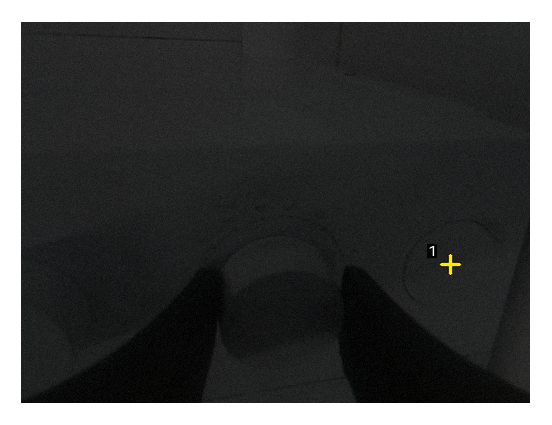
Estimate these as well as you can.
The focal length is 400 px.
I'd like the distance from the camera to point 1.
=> 14 centimetres
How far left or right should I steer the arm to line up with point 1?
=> 6 centimetres right
